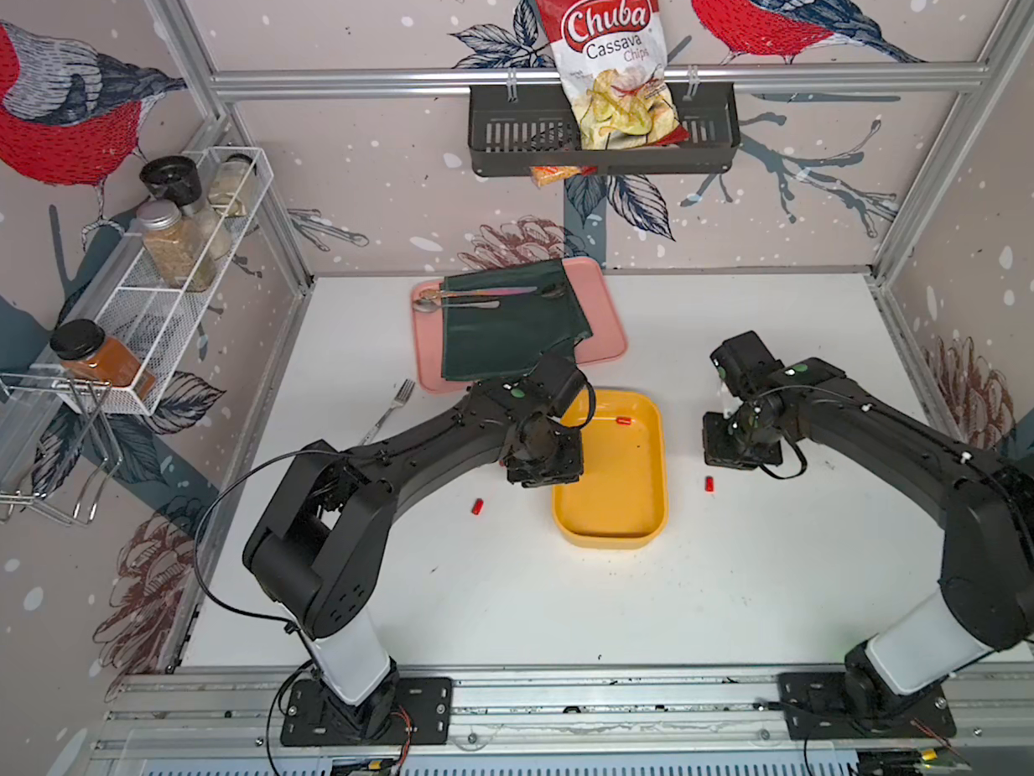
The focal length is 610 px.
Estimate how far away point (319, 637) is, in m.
0.46
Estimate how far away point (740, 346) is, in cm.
73.7
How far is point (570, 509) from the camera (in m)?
0.91
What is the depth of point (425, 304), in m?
1.16
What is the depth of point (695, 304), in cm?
119.5
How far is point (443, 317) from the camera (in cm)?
115.8
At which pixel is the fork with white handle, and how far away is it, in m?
(402, 396), 1.052 m
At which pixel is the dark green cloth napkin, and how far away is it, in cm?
(473, 339), 112.2 cm
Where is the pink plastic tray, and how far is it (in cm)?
(606, 341), 111.1 cm
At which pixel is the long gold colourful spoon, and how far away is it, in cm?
(429, 291), 119.6 cm
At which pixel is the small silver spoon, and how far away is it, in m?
(423, 304), 1.160 m
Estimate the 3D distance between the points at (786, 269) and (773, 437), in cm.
64.9
